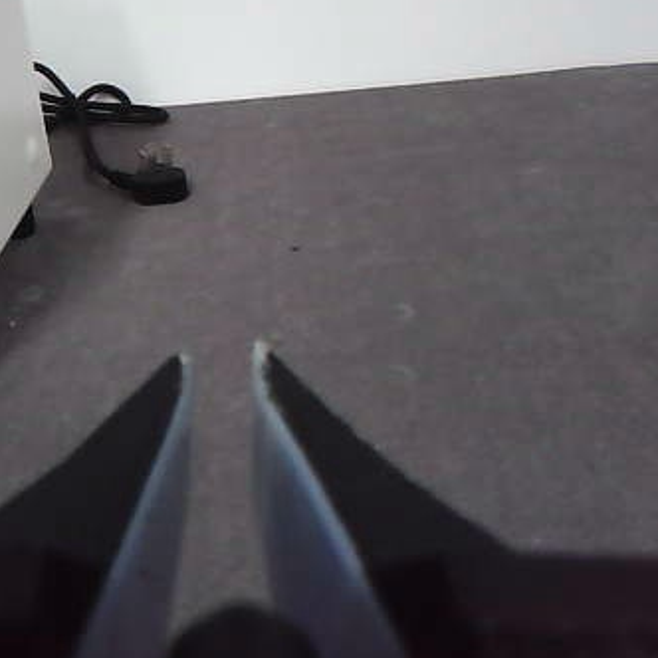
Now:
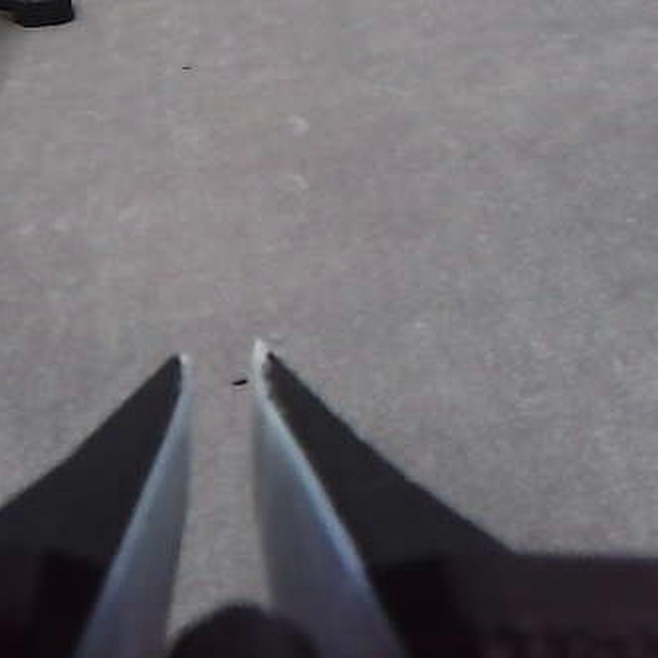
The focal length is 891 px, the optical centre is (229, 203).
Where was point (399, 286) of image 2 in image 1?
[513, 496]
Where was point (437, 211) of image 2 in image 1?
[550, 412]
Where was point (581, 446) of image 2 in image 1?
out of view
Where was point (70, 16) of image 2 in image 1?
[184, 195]
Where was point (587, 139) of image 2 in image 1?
out of view
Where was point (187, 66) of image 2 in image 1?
[295, 247]
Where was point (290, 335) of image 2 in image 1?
hidden
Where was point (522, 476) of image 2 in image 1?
out of view
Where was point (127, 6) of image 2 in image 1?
[238, 185]
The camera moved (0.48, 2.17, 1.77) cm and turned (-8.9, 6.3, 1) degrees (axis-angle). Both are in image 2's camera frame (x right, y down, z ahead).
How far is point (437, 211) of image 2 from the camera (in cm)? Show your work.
Match in image 1: (550, 412)
Lens distortion: small
With the camera's turn undone = (550, 412) rotated by (8.9, -6.3, -1) degrees = (439, 261)
Parallax in y = 261 - 211 = 50 px
Pixels from centre = 261 - 203 = 58 px
Depth = (focal length · move down - pixels from centre · move ahead) / parallax = (891 · 2.17 - 58 · 1.77) / 50 = (1933.47 - 102.66) / 50 = 1830.81 / 50 = 36.6 cm
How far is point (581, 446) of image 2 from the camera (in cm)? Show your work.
Match in image 1: out of view, so can't triangulate
Depth by eye ≈ 26.5 cm
